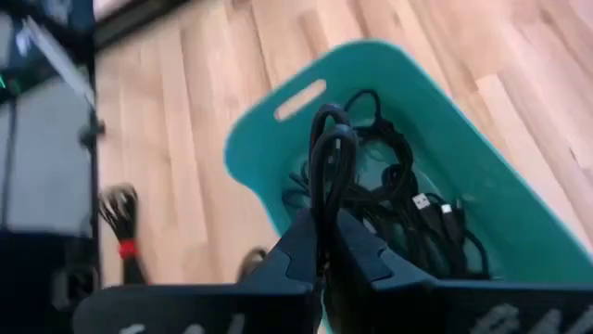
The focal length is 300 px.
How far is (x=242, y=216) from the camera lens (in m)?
0.394

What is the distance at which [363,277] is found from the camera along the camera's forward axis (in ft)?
0.208

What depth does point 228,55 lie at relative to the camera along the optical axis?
0.469 meters

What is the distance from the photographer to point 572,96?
0.998ft

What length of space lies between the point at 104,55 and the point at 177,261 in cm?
43.5

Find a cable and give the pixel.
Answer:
[333, 158]

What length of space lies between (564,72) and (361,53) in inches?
8.91

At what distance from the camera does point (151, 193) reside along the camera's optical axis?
0.455m

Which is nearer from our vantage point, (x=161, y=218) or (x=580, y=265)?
(x=580, y=265)

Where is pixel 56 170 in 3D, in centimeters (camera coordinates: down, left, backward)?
(0.3, 43.2, -53.9)

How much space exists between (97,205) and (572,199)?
622mm

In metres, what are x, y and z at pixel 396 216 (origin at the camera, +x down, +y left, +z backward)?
(0.049, -0.105, -0.307)

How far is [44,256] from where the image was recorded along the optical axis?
484 millimetres

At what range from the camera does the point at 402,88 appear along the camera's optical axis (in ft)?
0.939

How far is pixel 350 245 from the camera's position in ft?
0.250

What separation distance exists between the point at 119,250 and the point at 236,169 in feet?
0.876

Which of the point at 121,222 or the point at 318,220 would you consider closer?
the point at 318,220

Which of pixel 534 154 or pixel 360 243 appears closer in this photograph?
pixel 360 243
